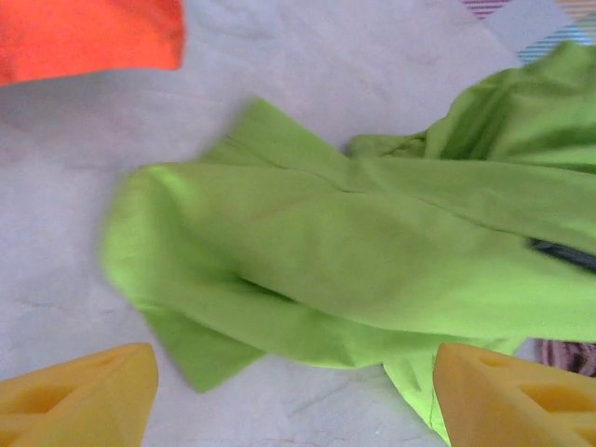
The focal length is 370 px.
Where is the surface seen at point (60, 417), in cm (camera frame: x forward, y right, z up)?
(5.9, -3.8, -3.1)

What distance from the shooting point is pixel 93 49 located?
0.567ft

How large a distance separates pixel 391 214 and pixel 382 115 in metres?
0.20

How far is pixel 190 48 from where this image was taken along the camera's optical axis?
273 millimetres

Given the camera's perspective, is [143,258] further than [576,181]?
Yes

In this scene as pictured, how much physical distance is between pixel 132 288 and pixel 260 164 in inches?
5.04

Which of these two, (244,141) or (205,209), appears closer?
(205,209)

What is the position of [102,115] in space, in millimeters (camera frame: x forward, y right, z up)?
(234, -123, 71)

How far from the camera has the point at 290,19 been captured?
0.33 metres

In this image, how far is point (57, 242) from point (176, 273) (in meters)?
0.07

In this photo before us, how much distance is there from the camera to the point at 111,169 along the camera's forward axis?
23.3cm

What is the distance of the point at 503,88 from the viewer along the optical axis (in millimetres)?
243

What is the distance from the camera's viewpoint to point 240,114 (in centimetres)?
28.8

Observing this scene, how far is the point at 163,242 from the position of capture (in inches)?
9.04

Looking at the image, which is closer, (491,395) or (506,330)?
(491,395)

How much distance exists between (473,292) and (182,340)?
0.586ft

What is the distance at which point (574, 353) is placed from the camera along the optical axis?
47.6cm
